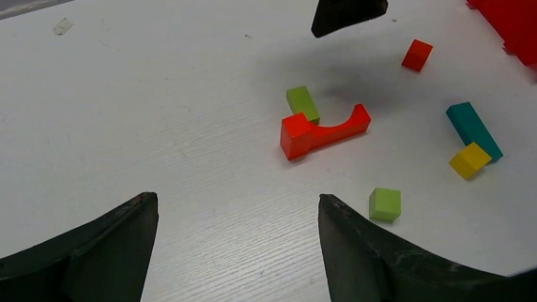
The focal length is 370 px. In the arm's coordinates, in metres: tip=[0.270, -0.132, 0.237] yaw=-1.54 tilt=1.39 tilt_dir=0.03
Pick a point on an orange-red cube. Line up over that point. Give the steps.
Orange-red cube: pixel (420, 51)
Spot straight below the gripper: (243, 295)
Offset right in the picture ≈ 0.216 m
Offset up in the picture ≈ 0.280 m
Picture right, in the arm's axes = (cos(yaw), sin(yaw)) = (cos(-1.54), sin(-1.54)) = (0.031, -1.000)
Picture up, in the arm's axes = (-sin(yaw), cos(yaw)) = (1.000, 0.031)
Move = offset right · picture right + offset up · picture up = 0.216 · (0.031, -1.000) + 0.280 · (1.000, 0.031) = (0.287, -0.207) m
Goal = tip + move = (0.270, -0.132) + (0.287, -0.207) = (0.557, -0.339) m
Length of the move = √(0.287² + (-0.207)²) = 0.354 m
Already lined up (within 0.02 m)? 0.354 ≥ 0.02, so no
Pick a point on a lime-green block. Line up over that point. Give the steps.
Lime-green block: pixel (299, 98)
Spot straight below the gripper: (243, 295)
Offset right in the picture ≈ 0.064 m
Offset up in the picture ≈ 0.221 m
Picture right, in the arm's axes = (cos(yaw), sin(yaw)) = (cos(-1.54), sin(-1.54)) = (0.031, -1.000)
Picture up, in the arm's axes = (-sin(yaw), cos(yaw)) = (1.000, 0.031)
Move = offset right · picture right + offset up · picture up = 0.064 · (0.031, -1.000) + 0.221 · (1.000, 0.031) = (0.223, -0.057) m
Goal = tip + move = (0.270, -0.132) + (0.223, -0.057) = (0.493, -0.189) m
Length of the move = √(0.223² + (-0.057)²) = 0.230 m
Already lined up (within 0.02 m)? 0.230 ≥ 0.02, so no
